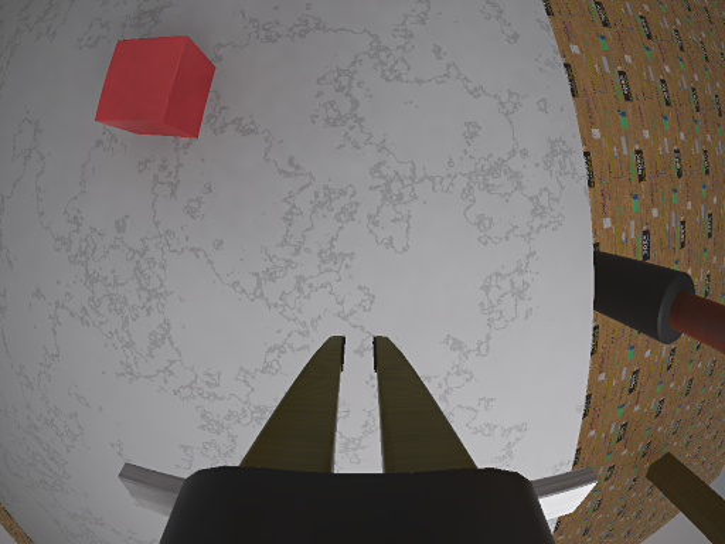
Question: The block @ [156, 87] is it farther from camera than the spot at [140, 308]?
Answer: no

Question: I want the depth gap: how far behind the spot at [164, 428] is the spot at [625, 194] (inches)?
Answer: It's 33.8 inches farther away.

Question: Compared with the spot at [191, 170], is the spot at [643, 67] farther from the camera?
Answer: yes

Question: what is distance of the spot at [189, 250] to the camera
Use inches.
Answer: Close to 9.3 inches.

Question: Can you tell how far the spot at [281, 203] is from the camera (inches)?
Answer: Estimated at 9.3 inches.

